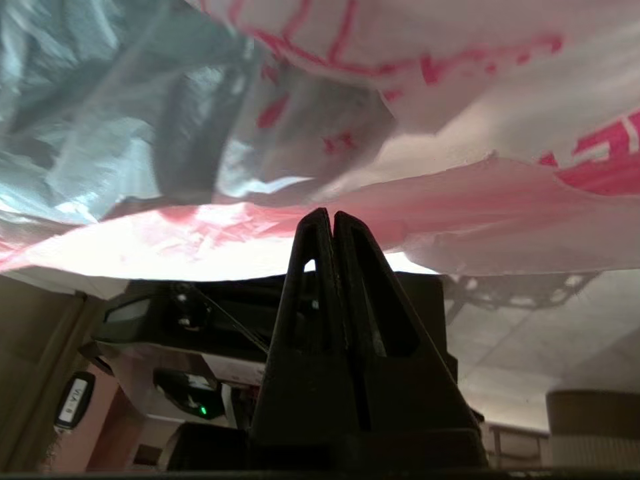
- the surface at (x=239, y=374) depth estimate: 46 cm.
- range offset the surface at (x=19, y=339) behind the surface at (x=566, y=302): 25 cm.
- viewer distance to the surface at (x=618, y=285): 65 cm.
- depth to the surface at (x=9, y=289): 98 cm.
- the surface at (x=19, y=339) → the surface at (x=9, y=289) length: 12 cm.
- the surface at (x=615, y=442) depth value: 93 cm.
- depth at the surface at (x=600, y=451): 92 cm.
